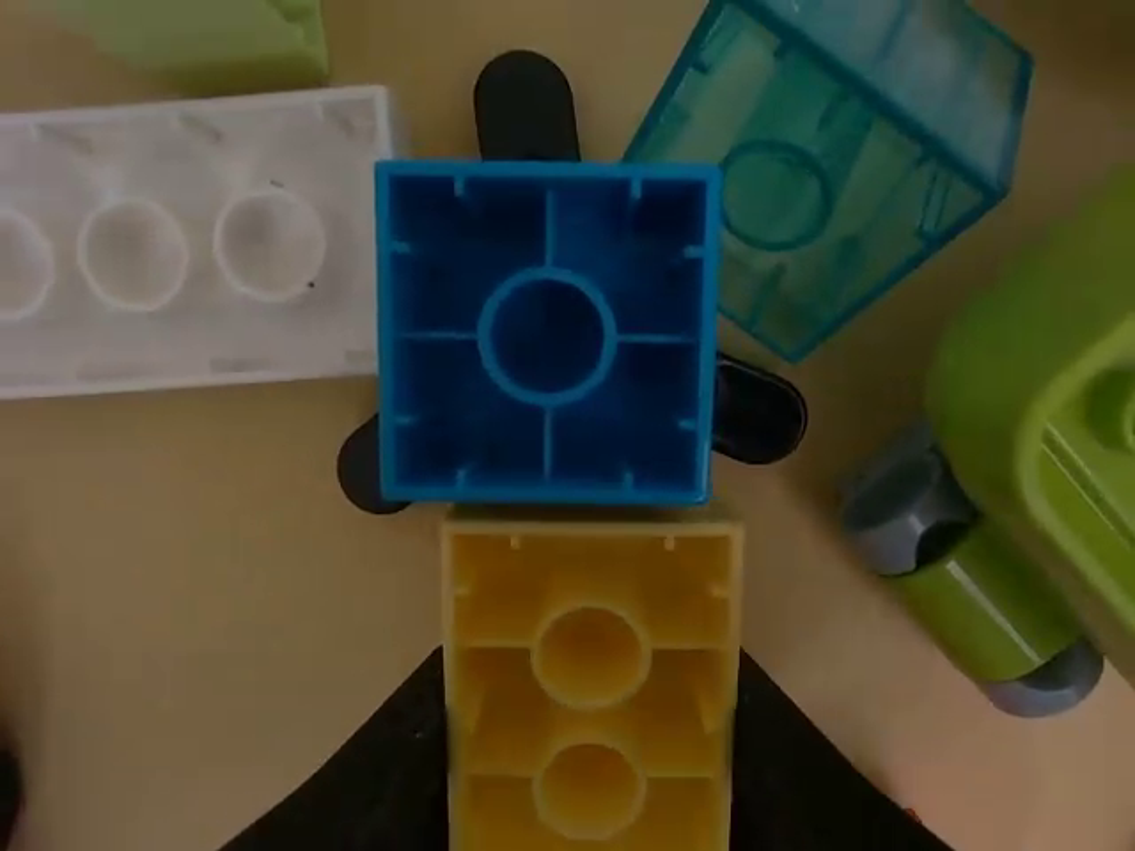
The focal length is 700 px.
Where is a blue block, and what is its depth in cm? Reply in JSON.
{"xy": [548, 332], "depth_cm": 7.1}
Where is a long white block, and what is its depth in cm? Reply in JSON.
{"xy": [195, 240], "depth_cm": 8.0}
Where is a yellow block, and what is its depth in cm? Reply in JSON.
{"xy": [591, 681], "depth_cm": 7.4}
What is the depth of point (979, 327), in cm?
6.2
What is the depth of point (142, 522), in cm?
9.8
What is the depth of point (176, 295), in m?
0.08
